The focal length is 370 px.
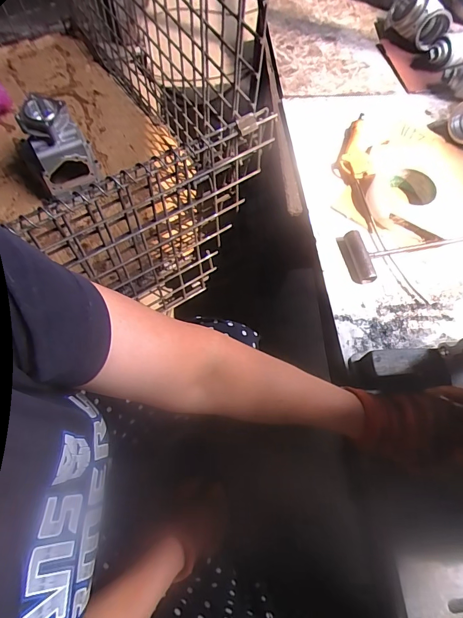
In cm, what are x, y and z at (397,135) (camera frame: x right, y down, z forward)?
(30.9, -32.4, 69.9)

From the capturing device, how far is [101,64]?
1136 mm

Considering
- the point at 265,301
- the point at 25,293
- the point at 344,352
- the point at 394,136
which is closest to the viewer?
the point at 25,293

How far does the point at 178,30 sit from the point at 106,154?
1.431 ft

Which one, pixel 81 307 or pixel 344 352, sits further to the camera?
pixel 344 352

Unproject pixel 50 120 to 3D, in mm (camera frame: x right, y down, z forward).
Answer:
(-399, -415, 828)

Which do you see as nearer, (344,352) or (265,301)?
(344,352)

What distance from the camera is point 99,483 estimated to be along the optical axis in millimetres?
301

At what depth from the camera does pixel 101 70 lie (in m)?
1.13

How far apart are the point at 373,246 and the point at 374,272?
0.267ft

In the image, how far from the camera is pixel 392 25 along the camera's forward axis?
0.83m

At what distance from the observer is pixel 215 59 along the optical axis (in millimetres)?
716

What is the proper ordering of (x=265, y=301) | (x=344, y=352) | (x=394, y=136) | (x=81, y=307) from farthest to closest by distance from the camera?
(x=265, y=301) > (x=394, y=136) > (x=344, y=352) > (x=81, y=307)

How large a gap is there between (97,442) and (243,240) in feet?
2.22

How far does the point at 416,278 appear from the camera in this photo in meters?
0.58

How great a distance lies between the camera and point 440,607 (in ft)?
1.27

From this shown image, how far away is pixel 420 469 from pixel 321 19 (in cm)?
95.1

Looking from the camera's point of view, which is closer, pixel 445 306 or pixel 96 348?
pixel 96 348

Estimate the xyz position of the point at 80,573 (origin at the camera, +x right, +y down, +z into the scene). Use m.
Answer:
(-0.110, 0.194, 0.275)

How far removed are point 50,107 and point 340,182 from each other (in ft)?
2.15

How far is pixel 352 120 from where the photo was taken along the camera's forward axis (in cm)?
72.0

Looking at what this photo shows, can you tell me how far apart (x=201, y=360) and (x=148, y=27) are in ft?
2.77

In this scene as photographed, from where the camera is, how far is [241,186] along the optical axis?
77.3 centimetres
